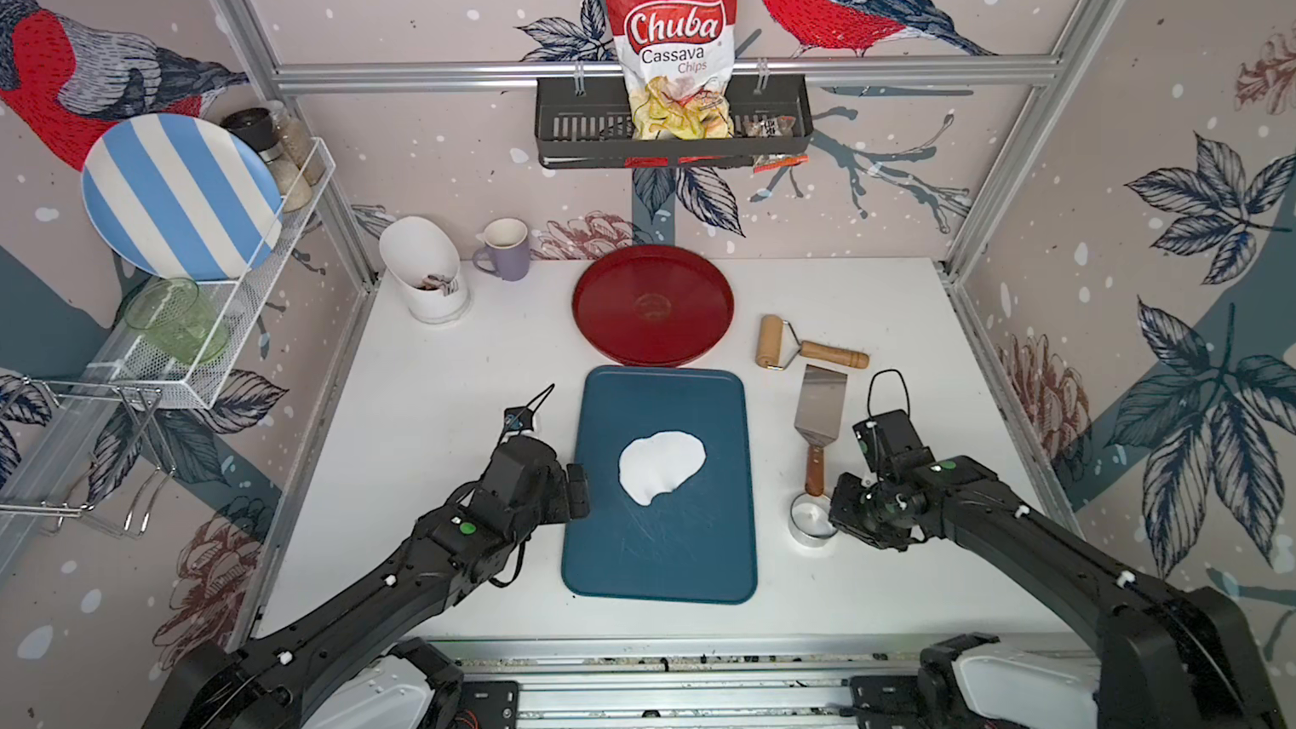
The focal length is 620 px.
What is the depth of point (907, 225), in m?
1.232
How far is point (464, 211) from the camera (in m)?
1.192
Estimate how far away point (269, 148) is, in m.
0.811
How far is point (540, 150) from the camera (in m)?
0.911
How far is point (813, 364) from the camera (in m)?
1.084
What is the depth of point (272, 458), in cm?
97.8
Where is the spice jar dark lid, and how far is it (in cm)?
(260, 129), 80.2 cm
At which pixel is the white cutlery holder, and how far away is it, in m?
(422, 253), 1.099 m
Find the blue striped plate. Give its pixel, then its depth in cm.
(187, 198), 74.8 cm
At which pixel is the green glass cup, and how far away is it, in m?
(173, 312), 0.719 m
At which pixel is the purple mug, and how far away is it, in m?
(505, 252), 1.164 m
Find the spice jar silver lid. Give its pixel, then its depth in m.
(295, 142), 0.869 m
